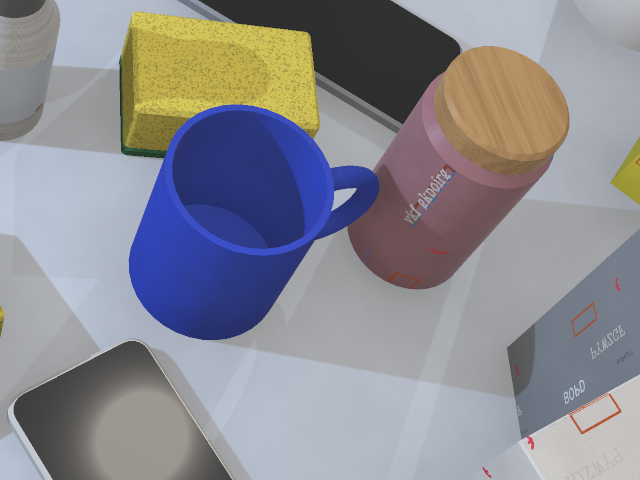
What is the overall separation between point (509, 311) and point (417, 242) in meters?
0.083

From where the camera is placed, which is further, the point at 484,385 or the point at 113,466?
the point at 484,385

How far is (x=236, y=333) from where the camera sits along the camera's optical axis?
0.544 meters

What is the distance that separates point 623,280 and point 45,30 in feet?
0.864

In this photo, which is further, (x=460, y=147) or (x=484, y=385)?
(x=484, y=385)

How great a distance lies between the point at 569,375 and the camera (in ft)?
1.735

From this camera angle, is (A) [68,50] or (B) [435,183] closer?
(B) [435,183]

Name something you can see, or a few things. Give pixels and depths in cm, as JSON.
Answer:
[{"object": "mug", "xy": [241, 203], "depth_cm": 56.4}, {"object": "sponge", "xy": [208, 75], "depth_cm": 56.2}]

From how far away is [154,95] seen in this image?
1.796 ft

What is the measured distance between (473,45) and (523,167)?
203mm

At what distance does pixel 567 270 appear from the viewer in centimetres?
62.4

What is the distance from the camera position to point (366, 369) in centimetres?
56.0

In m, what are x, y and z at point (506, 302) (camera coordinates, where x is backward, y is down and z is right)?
(-0.602, 0.031, 0.094)

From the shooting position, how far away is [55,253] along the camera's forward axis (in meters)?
0.539

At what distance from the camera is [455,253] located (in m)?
0.552

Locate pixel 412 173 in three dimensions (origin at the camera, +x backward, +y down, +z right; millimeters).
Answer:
(-519, -29, 40)

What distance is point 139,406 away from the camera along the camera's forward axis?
508mm

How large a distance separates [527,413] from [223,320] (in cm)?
15.2
